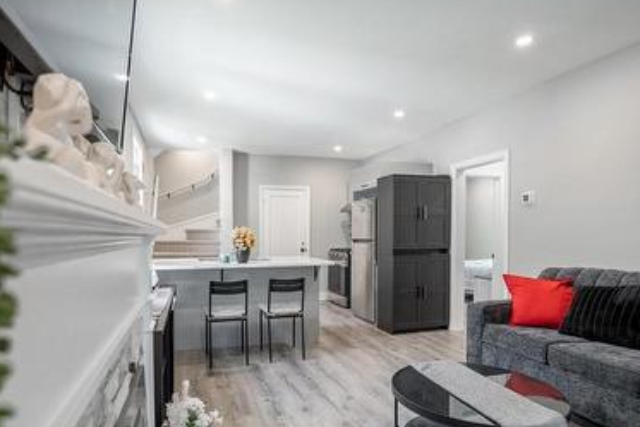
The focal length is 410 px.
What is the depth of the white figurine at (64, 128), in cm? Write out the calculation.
Edge pixels: (40, 75), (96, 184)
Physical span ≈ 20.4 cm
Span in pixels = √((96 - 40)² + (184 - 75)²) = 123 px
Distance = focal length × physical span / span in pixels = 410 × 20.4 / 123 = 68.0 cm
